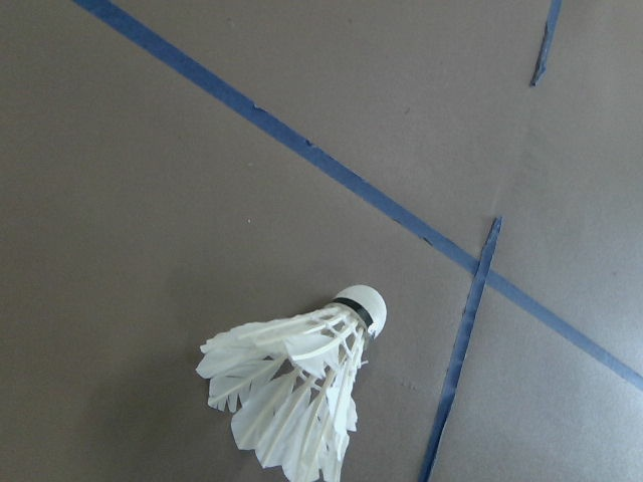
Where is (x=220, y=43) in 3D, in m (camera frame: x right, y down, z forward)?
(-0.050, -0.103, 0.235)

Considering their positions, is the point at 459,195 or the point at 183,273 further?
the point at 459,195

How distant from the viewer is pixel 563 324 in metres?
0.344

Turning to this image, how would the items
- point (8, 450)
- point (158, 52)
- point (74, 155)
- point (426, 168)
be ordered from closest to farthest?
point (8, 450) → point (74, 155) → point (158, 52) → point (426, 168)

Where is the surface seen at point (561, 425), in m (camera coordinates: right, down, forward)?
(0.166, 0.122, 0.327)

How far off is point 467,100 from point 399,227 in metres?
0.116

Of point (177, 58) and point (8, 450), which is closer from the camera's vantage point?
point (8, 450)

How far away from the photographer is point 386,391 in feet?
0.841

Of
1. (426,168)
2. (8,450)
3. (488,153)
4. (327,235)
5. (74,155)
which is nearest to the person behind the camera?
(8,450)

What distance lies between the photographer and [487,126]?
33.3 centimetres

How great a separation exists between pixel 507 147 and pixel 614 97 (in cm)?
17.4

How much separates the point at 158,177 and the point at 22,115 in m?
0.055

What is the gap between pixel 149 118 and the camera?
0.212 metres

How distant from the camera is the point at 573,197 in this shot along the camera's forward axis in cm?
37.5

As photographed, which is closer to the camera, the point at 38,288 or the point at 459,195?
the point at 38,288

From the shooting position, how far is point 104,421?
0.609 ft

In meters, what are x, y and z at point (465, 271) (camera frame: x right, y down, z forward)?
(0.092, 0.014, 0.301)

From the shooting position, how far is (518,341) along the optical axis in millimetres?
317

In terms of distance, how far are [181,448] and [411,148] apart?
20.8 centimetres

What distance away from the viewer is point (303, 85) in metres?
0.258

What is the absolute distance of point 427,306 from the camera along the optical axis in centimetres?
28.0

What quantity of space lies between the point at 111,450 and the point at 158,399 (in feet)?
0.082

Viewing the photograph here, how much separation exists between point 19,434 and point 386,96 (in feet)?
0.812
